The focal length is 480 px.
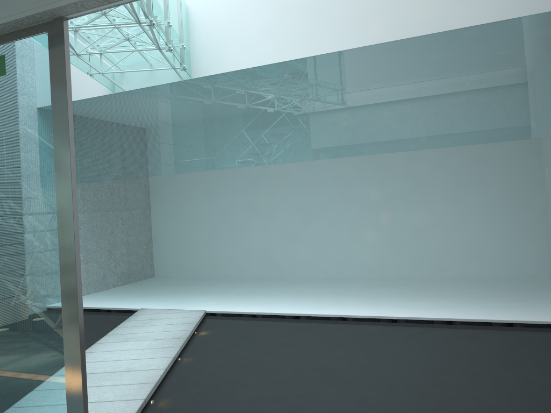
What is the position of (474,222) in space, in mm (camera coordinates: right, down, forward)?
(2687, 444, 6427)

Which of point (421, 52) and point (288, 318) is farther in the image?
point (288, 318)

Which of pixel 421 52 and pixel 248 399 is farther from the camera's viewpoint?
pixel 421 52

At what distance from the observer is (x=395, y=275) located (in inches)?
269

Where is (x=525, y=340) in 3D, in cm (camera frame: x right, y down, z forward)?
(199, 120, 379)

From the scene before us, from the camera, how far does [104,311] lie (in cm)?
595

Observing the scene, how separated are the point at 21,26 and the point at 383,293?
4.74 metres

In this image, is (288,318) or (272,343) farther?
(288,318)

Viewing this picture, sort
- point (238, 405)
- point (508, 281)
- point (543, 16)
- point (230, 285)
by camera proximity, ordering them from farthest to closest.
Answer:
point (230, 285) > point (508, 281) > point (543, 16) > point (238, 405)

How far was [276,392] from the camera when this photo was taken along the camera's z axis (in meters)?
3.06

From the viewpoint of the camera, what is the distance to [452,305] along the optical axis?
489 cm

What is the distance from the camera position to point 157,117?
223 inches

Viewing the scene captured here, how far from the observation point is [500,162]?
6.31 m

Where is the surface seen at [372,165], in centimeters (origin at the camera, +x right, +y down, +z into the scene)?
(142, -36, 696)

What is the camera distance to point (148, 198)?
8455mm

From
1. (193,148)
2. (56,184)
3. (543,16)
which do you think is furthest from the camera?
(193,148)

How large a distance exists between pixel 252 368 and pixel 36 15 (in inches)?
106

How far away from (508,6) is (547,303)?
285cm

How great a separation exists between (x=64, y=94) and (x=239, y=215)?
576 centimetres

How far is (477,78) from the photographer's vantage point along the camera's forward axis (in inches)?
169

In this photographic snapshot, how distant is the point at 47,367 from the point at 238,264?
5.68 metres

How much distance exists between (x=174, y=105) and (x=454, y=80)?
307 centimetres

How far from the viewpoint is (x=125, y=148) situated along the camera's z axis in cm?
584
